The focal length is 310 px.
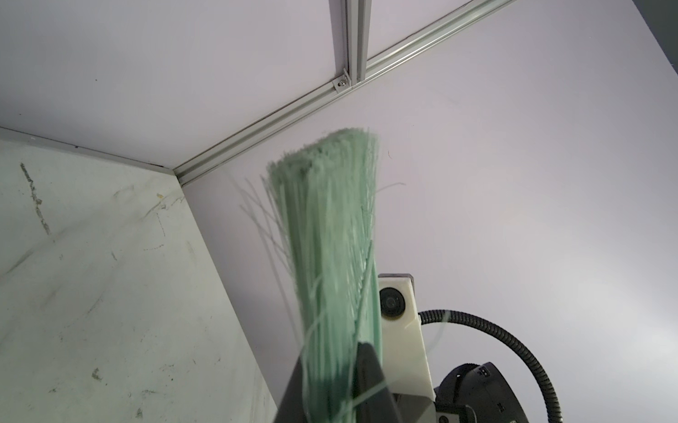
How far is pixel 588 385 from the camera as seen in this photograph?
0.616m

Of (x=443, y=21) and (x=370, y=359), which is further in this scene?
(x=443, y=21)

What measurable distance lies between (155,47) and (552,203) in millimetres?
697

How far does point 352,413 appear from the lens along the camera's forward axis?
7.5 centimetres

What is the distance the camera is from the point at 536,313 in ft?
2.023

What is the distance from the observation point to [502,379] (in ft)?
0.813

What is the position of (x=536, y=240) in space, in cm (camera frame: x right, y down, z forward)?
(39.0, 5.2, 61.3)

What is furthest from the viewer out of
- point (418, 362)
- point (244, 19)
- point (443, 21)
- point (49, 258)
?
point (443, 21)

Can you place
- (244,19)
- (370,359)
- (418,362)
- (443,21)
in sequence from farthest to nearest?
(443,21) > (244,19) > (418,362) > (370,359)

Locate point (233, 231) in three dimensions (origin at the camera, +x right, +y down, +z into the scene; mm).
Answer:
(-217, 37, 639)

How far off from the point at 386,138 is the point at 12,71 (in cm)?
52.6

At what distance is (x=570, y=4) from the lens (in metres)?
0.599

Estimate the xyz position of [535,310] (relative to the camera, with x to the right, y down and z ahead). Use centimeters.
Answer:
(38.4, 17.8, 61.7)

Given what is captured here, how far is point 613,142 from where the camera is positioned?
0.601 m

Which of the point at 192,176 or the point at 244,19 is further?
the point at 192,176

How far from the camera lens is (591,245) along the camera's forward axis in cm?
60.8

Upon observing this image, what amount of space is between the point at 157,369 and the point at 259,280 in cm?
29.8

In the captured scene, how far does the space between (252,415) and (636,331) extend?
0.715 meters

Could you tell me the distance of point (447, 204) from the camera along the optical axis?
61.9 cm

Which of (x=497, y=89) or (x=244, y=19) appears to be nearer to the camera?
(x=244, y=19)

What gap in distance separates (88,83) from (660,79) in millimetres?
950

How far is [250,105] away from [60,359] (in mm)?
403

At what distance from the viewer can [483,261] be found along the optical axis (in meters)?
0.619
